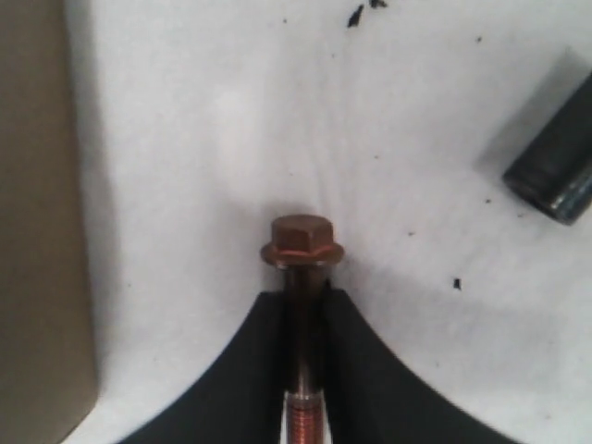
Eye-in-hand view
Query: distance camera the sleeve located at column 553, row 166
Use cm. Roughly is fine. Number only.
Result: 10
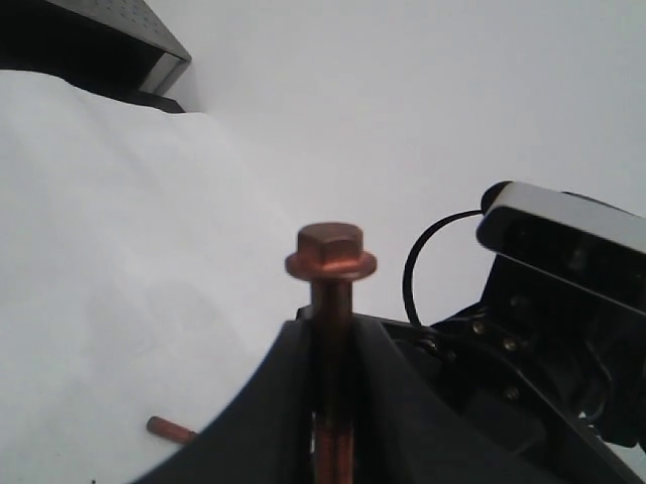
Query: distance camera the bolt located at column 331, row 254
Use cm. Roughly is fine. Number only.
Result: 10
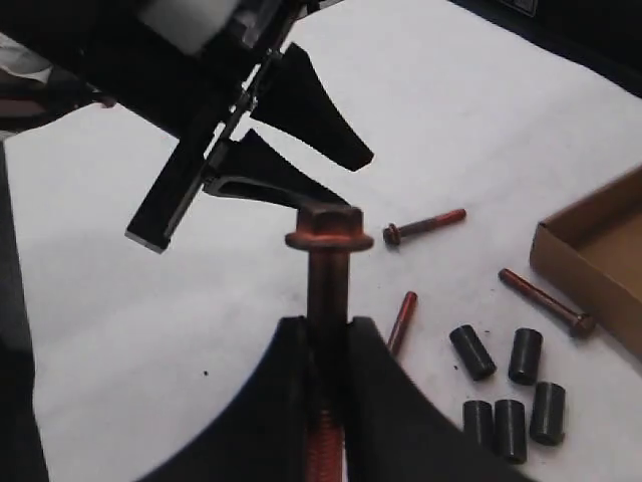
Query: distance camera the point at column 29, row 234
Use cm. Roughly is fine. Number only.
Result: 51
